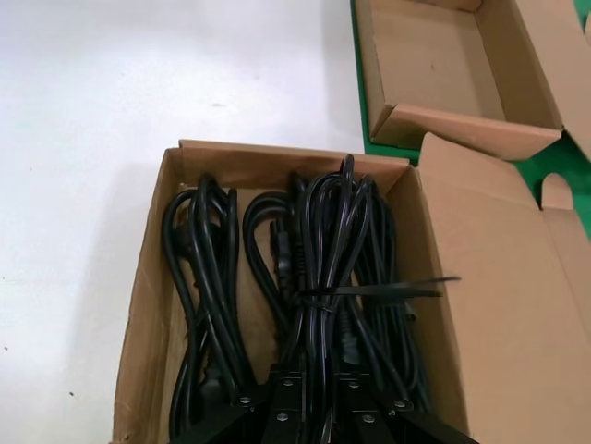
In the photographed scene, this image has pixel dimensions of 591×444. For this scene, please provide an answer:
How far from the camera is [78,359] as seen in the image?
23.7cm

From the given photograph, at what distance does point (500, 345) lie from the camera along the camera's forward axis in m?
0.26

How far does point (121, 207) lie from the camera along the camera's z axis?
28.2cm

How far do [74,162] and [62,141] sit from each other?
2.3cm

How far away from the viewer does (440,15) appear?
0.47 m

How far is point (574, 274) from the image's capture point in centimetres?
34.3

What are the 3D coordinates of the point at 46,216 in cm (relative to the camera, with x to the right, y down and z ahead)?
(-18.8, -0.6, 26.8)

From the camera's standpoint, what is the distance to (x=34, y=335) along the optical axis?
0.778ft

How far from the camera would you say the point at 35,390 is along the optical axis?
22.6cm

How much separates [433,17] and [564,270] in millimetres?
343

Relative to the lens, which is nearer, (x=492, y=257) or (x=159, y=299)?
(x=159, y=299)

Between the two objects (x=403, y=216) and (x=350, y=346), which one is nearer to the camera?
(x=350, y=346)

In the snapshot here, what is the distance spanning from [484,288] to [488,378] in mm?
65

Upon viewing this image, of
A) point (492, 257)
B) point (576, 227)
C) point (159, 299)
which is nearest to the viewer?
point (159, 299)

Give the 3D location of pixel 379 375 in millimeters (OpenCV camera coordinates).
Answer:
(52, 96, 230)

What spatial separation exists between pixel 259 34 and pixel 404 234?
264mm

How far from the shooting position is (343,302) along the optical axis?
0.827 ft

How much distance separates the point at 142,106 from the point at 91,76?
0.06 m

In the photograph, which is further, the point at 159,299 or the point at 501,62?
the point at 501,62

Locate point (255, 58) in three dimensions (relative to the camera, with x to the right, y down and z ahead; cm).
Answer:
(-4.3, -17.0, 37.1)

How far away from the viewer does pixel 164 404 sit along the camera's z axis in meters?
0.23

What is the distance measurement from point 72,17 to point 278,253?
1.017 feet

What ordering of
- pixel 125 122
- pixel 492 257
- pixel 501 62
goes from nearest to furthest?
pixel 492 257 → pixel 125 122 → pixel 501 62
